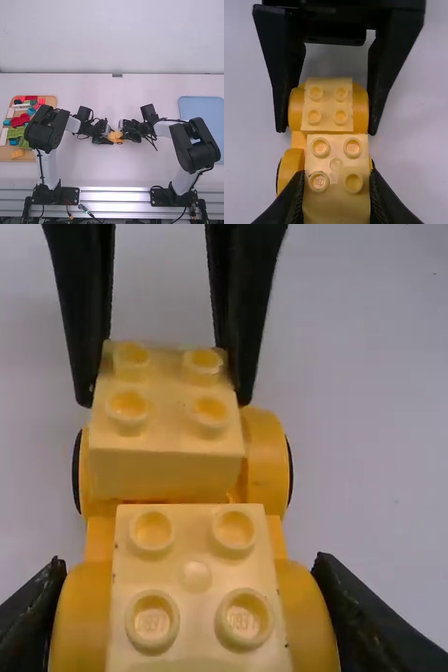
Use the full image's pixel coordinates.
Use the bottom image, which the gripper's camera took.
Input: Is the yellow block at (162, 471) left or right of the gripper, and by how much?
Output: Left 0.3 centimeters
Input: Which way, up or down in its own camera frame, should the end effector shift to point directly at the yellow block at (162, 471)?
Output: Up
